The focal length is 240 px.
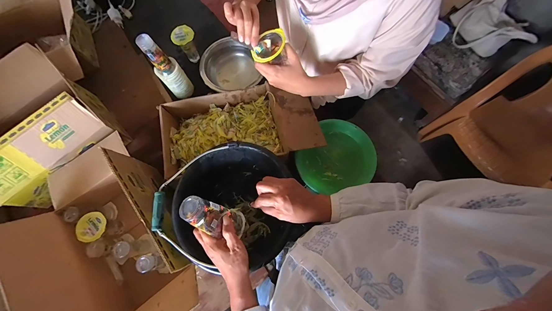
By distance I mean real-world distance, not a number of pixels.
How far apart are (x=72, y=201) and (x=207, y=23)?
0.766 metres

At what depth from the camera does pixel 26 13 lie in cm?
83.1

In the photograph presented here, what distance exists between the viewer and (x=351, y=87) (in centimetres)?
55.2

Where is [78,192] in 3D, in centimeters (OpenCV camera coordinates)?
(-55.2, 10.4, 65.6)

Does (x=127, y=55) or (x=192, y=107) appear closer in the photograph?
(x=192, y=107)

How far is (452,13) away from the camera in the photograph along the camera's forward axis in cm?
130.8

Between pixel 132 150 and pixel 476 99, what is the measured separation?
62.76 inches

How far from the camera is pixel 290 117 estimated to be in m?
0.682

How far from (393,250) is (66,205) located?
2.562 feet

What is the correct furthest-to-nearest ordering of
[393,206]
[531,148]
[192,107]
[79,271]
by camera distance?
1. [531,148]
2. [192,107]
3. [79,271]
4. [393,206]

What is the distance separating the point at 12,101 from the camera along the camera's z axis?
2.388 ft

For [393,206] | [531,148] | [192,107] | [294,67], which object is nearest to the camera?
[393,206]

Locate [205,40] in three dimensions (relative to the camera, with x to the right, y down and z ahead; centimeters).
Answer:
(-27.8, -45.1, 92.5)

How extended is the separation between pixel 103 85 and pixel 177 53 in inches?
11.36

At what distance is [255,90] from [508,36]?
1486 millimetres

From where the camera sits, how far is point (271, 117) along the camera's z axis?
73.7 cm

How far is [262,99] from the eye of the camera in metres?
0.756

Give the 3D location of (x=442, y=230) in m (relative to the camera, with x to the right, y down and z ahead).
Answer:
(0.170, 0.077, 0.239)

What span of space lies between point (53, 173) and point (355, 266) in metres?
0.792

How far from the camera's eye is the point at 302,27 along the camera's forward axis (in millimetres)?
547

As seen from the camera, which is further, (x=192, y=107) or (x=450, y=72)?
(x=450, y=72)

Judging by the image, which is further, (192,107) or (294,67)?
(192,107)

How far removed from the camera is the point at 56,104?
62.4 cm
